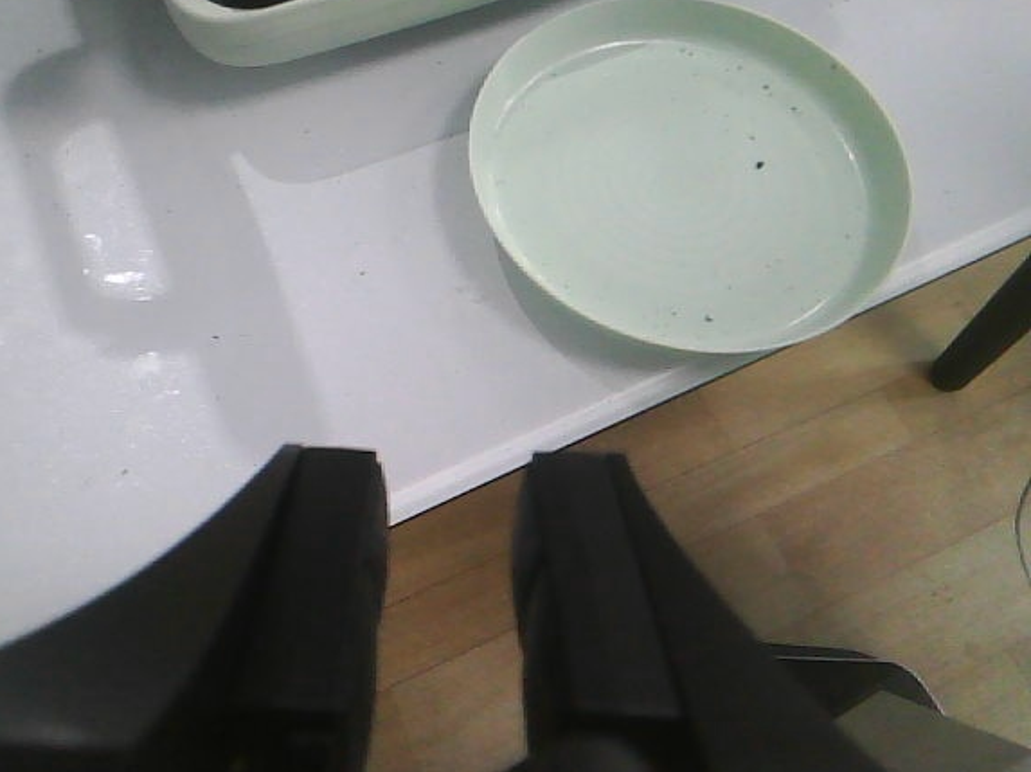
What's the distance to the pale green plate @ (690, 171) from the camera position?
0.383 m
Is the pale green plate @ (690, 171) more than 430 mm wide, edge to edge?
No
